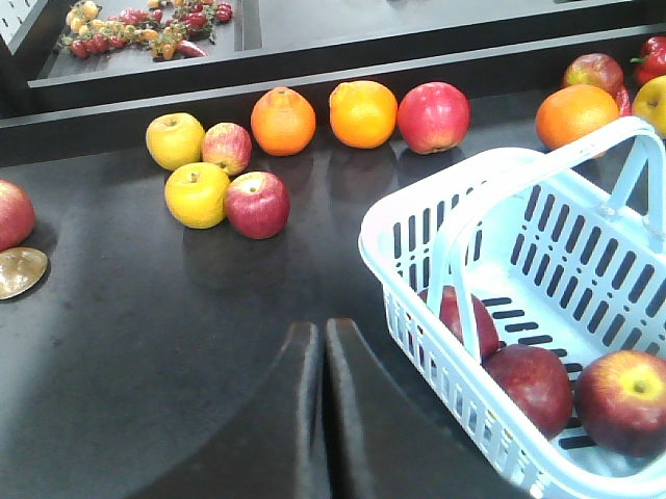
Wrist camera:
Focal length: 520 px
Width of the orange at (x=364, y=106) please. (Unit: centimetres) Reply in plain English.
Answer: Somewhere near 8.8 cm.
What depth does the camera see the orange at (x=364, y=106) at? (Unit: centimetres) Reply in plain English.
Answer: Approximately 67.7 cm.
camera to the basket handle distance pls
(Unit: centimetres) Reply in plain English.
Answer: 30.1 cm.
